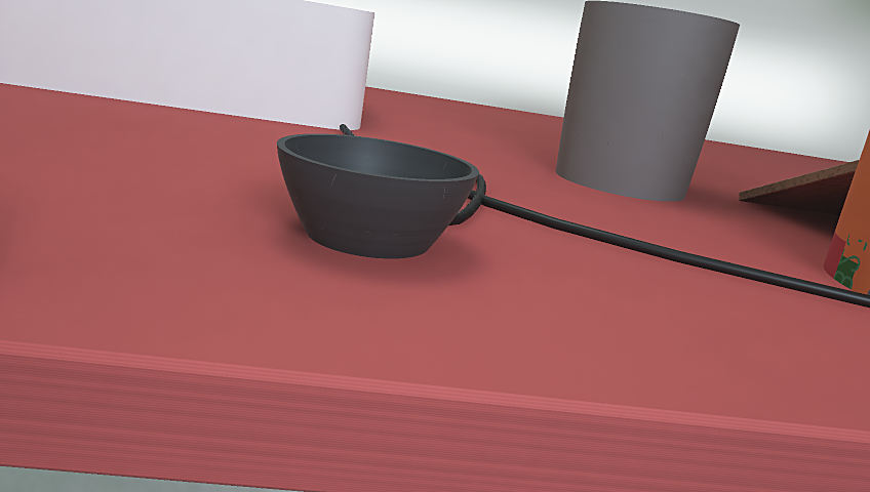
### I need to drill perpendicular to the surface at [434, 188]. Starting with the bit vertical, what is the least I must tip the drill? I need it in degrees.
79

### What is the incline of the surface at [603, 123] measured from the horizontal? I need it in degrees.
87

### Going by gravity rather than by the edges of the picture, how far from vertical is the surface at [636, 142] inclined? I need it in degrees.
3

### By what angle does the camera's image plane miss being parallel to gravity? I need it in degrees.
17

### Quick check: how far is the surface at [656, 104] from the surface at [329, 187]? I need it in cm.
23.7

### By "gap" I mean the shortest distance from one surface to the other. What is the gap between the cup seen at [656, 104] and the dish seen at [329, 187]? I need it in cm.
16.4

